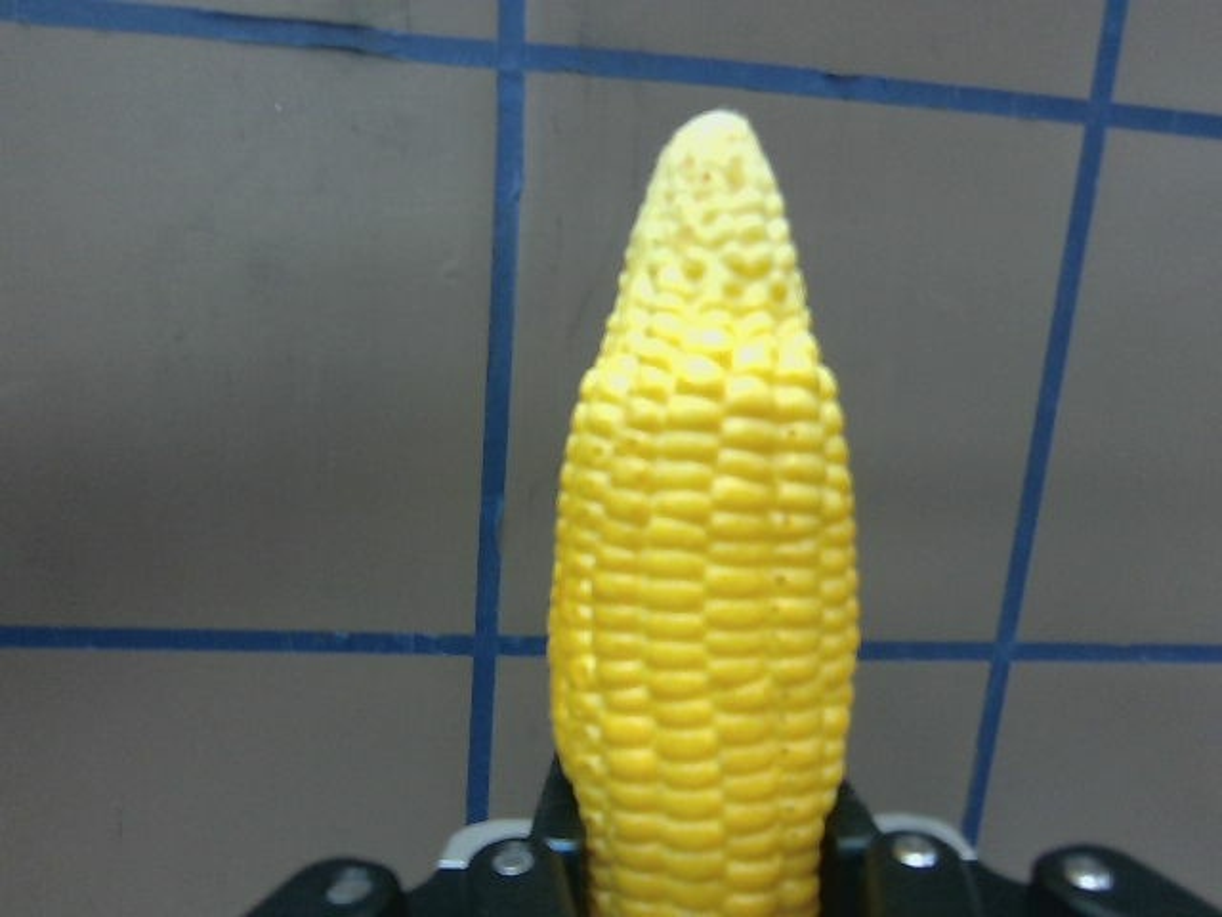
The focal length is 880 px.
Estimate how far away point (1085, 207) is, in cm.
36.6
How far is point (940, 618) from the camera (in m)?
0.399
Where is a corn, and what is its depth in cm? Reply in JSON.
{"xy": [701, 629], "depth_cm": 11.0}
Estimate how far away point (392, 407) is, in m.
0.351
